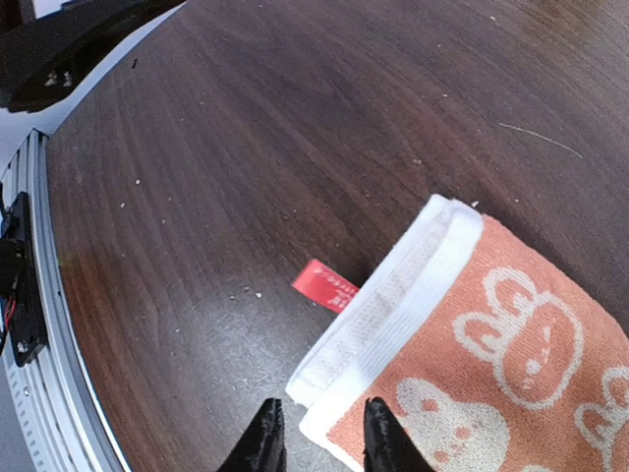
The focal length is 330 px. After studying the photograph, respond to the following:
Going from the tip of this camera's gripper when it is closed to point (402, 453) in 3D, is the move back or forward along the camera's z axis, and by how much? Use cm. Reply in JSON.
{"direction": "back", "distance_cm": 3.2}

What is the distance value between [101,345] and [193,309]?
9.7cm

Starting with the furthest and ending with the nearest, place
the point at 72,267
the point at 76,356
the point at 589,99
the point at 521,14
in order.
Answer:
the point at 72,267, the point at 76,356, the point at 521,14, the point at 589,99

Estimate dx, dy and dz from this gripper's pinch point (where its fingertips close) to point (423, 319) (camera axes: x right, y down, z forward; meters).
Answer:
(0.041, -0.019, 0.038)

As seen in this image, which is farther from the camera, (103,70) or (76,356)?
(103,70)

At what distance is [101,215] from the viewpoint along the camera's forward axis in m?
0.238

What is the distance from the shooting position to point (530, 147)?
15.9 cm

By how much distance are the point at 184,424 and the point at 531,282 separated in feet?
0.674

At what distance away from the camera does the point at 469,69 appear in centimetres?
18.1

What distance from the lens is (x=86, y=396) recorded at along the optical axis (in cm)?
20.0

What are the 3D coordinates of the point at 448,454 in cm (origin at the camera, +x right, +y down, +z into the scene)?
(5.8, 9.9, 11.9)

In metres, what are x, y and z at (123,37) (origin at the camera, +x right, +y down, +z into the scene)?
(-0.077, -0.077, 0.099)

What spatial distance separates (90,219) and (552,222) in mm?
335

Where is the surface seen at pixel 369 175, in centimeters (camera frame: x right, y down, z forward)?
(2.7, -3.2, 18.1)

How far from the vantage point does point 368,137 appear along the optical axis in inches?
7.38

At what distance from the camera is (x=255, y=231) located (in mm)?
192

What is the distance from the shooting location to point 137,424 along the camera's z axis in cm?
18.2

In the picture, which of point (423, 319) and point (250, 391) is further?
point (250, 391)

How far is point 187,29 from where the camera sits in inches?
10.89

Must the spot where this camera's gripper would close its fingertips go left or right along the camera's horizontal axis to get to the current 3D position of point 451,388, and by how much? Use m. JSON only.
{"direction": "right", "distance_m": 0.054}

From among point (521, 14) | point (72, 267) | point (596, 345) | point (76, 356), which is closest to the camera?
point (596, 345)

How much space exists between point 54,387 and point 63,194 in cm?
18.9

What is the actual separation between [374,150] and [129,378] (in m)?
0.221

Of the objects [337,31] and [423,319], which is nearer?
[423,319]

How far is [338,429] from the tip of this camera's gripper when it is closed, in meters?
0.053

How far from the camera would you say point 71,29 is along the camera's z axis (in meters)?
0.067

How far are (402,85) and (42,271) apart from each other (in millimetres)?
348
